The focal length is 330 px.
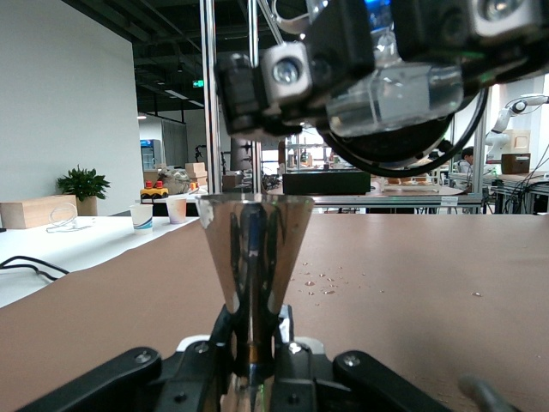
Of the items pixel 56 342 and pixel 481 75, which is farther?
pixel 56 342

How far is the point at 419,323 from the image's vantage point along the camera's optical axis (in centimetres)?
40.2

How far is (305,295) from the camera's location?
0.494m

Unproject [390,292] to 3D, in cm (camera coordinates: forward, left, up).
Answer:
(49.9, -17.1, -12.4)

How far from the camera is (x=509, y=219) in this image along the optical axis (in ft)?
3.379

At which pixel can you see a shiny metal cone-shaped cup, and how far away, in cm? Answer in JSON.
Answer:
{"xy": [254, 249], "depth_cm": 10.6}

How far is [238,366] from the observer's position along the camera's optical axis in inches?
4.94

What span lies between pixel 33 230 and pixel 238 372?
1267 mm

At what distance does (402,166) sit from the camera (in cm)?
23.9

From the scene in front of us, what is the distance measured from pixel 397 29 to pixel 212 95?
3.678 ft

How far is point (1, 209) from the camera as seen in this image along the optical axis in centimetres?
113.6

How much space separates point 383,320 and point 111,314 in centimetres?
35.8

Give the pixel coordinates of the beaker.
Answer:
(394, 99)

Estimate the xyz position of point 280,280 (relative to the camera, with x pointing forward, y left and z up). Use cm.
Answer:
(11.4, -0.1, -2.4)

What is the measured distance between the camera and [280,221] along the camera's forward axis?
0.345 ft

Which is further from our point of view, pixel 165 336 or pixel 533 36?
pixel 165 336

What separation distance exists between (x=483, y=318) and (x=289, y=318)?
371 millimetres

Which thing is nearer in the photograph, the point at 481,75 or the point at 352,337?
the point at 481,75

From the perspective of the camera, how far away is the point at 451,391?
283 millimetres

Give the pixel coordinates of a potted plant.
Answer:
(83, 184)
